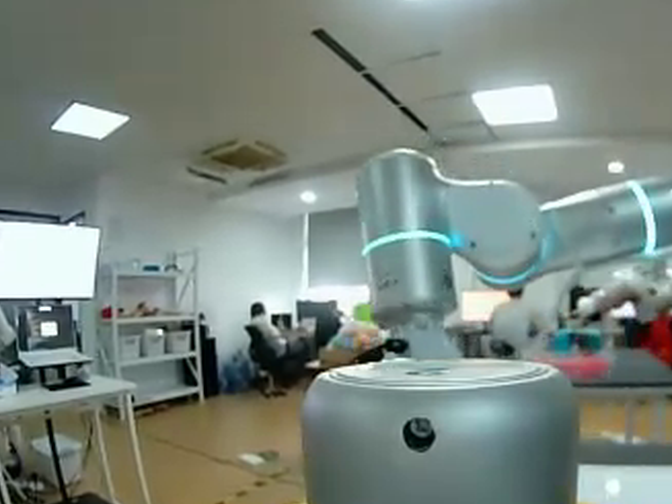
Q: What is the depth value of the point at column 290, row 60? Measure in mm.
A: That's 2710 mm.
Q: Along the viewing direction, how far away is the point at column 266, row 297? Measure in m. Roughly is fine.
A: 6.04 m.
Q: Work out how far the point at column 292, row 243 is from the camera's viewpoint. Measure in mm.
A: The point at column 292, row 243 sits about 6437 mm away.
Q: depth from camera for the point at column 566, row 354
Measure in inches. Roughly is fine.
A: Close to 66 in.
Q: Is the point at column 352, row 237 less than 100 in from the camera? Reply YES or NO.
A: NO.
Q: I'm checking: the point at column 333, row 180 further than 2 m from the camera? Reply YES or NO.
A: YES.
